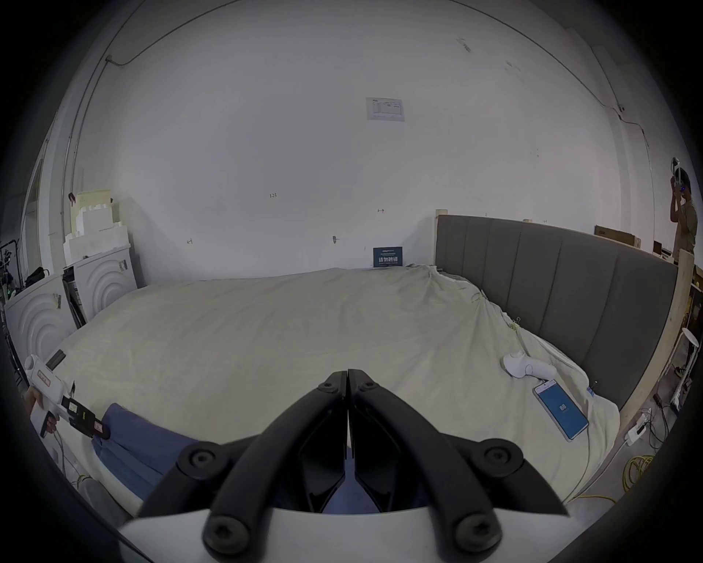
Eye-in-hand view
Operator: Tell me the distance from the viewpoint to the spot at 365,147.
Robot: 101.1 centimeters
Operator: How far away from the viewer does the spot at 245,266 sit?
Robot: 117.5 centimeters
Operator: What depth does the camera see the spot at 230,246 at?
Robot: 113.2 centimeters
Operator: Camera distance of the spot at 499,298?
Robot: 57.1 centimeters
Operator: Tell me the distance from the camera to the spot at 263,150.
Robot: 97.2 centimeters
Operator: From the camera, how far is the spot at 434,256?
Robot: 119.8 centimeters
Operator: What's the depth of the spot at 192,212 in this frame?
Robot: 103.7 centimeters
